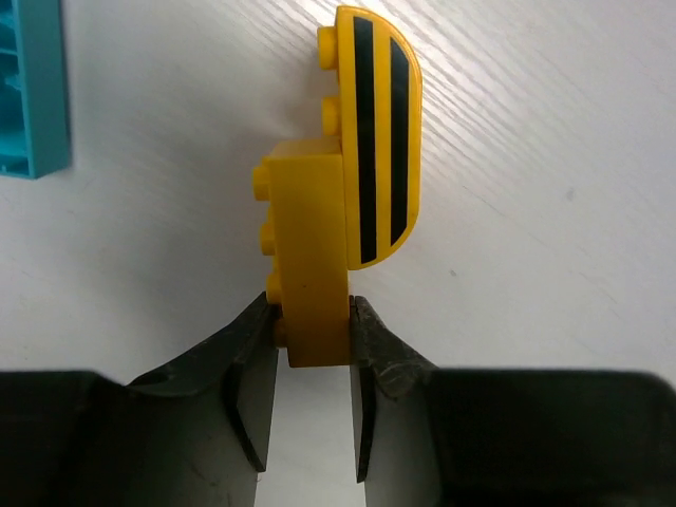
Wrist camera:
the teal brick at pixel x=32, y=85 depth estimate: 11.1 cm
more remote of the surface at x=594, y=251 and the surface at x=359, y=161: the surface at x=594, y=251
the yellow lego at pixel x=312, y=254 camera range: 10.4 cm
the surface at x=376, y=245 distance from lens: 11.1 cm
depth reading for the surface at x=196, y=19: 12.3 cm
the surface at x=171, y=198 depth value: 14.3 cm
